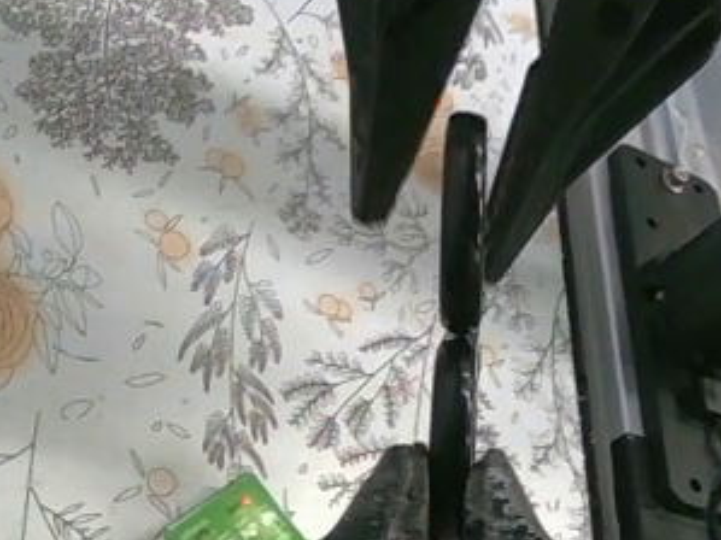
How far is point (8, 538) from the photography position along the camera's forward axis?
0.953 ft

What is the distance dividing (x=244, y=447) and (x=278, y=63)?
7.09 inches

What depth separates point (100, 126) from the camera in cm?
38.6

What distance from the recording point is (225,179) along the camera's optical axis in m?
0.400

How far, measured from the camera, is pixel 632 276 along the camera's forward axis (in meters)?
0.473

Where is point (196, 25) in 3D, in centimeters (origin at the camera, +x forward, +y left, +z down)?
(43.8, 6.5, -9.9)

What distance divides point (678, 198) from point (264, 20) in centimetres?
22.6

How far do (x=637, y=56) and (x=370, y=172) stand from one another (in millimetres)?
65

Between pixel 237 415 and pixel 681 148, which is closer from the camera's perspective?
pixel 237 415

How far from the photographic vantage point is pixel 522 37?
1.818 ft

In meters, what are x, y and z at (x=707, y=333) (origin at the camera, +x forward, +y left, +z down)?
(0.443, -0.153, 0.028)

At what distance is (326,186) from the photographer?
42.3cm

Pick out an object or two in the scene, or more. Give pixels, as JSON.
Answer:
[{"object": "handle ring", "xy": [461, 210]}]

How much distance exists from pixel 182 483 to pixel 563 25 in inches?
7.68

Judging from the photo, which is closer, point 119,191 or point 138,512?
point 138,512

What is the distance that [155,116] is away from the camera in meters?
0.400

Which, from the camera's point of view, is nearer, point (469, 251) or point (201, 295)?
point (469, 251)

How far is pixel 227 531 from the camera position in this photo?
0.302 meters
